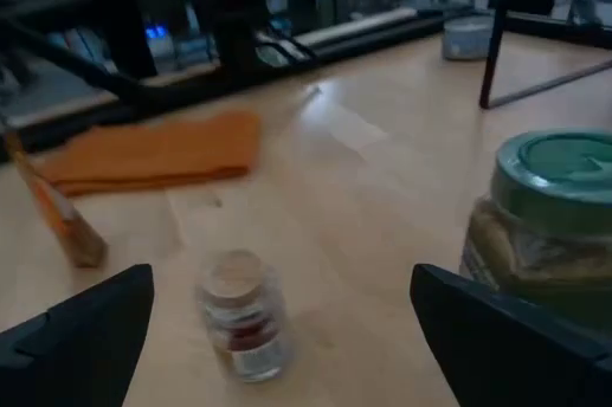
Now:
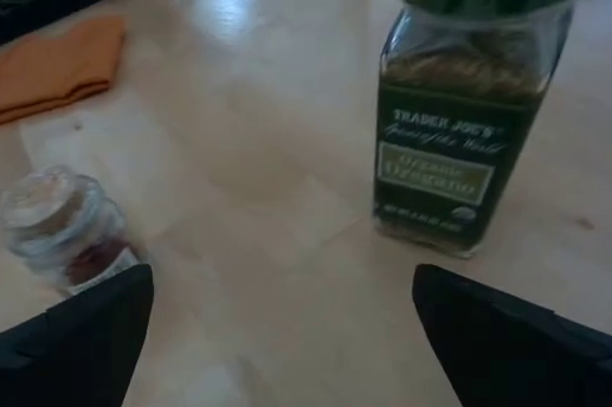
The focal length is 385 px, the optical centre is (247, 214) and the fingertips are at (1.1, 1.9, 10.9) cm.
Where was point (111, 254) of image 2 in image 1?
[272, 332]
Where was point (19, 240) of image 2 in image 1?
[212, 306]
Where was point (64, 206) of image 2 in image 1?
[252, 285]
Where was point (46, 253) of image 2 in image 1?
[229, 321]
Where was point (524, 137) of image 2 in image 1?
out of view
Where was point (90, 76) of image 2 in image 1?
[233, 161]
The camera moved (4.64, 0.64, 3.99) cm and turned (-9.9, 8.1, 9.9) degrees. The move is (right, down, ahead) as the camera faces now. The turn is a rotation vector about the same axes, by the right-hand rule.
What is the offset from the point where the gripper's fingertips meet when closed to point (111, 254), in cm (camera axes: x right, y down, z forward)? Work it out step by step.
Same point in image 1: (272, 332)
Lens distortion: small
With the camera's turn undone = (272, 332) rotated by (9.9, -8.1, -9.9) degrees = (231, 261)
Parallax in x = 231 - 111 = 120 px
Pixels from centre = 231 - 247 = -16 px
Depth = (focal length * move right - pixels from centre * move ahead) / parallax = (385 * 4.64 - (-16) * 3.99) / 120 = (1786.4 - (-63.84)) / 120 = 1850.24 / 120 = 15.4 cm
Right of the camera = (x - centre x) * depth / focal length = (111 - 247) * 15.4 / 385 = -5.4 cm
Down from the camera = (y - centre y) * depth / focal length = (254 - 214) * 15.4 / 385 = 1.6 cm
From the fingertips = (right, down, depth) - fingertips = (-5.4, 1.6, 15.4) - (1.1, 1.9, 10.9) = (-6.5, -0.3, 4.5) cm
Between the fingers? no
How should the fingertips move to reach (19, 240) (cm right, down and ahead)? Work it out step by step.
Same point in image 1: (212, 306)
Lens distortion: small
With the camera's turn undone = (212, 306) rotated by (9.9, -8.1, -9.9) degrees = (169, 248)
Parallax in x = 169 - 19 = 150 px
Pixels from centre = 169 - 247 = -78 px
Depth = (focal length * move right - pixels from centre * move ahead) / parallax = (385 * 4.64 - (-78) * 3.99) / 150 = (1786.4 - (-311.22)) / 150 = 2097.62 / 150 = 14.0 cm
Right of the camera = (x - centre x) * depth / focal length = (19 - 247) * 14.0 / 385 = -8.3 cm
Down from the camera = (y - centre y) * depth / focal length = (240 - 214) * 14.0 / 385 = 0.9 cm
From the fingertips = (right, down, depth) - fingertips = (-8.3, 0.9, 14.0) - (1.1, 1.9, 10.9) = (-9.4, -1.0, 3.1) cm
Between the fingers? no
